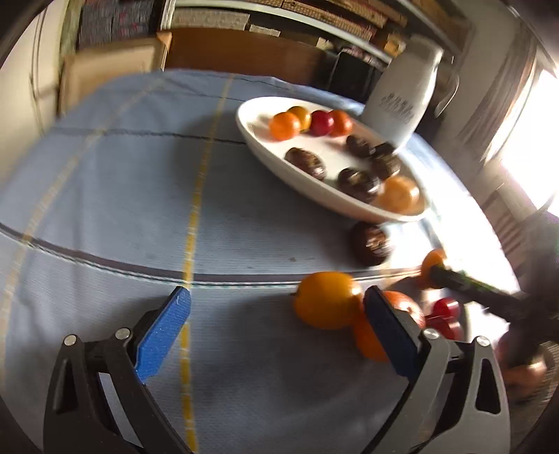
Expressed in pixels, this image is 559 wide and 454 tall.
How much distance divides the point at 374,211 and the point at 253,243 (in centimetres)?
9.3

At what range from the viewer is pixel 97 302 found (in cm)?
9.0

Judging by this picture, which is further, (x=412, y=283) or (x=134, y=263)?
(x=412, y=283)

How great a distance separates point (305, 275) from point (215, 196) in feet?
0.310

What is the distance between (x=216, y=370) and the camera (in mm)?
92

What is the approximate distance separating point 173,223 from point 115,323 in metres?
0.081

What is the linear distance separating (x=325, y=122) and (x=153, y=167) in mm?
221

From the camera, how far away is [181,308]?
9.8 cm

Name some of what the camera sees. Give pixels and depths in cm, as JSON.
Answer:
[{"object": "yellow-orange fruit", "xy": [327, 299], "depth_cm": 11.0}]

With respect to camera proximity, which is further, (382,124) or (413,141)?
(413,141)

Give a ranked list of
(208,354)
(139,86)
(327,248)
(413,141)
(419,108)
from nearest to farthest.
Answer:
1. (208,354)
2. (327,248)
3. (139,86)
4. (419,108)
5. (413,141)

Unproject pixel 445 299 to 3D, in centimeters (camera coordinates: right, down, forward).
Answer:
(14.8, 6.1, 13.8)

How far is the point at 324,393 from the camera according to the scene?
9.6 centimetres

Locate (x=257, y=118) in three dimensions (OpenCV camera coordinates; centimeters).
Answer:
(-2.4, -14.0, 24.3)

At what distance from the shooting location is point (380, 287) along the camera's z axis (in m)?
0.156

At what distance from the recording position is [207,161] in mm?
195

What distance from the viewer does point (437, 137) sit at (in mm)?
1163

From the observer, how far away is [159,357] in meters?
0.068
